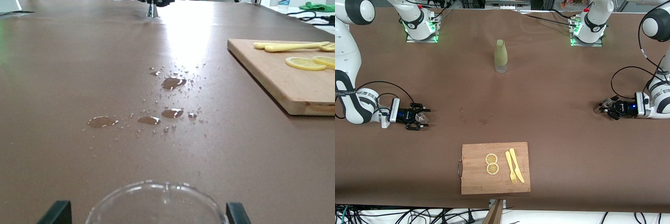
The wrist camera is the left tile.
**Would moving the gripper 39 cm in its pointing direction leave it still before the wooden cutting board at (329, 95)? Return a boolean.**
false

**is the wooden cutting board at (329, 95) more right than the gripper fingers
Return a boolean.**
true

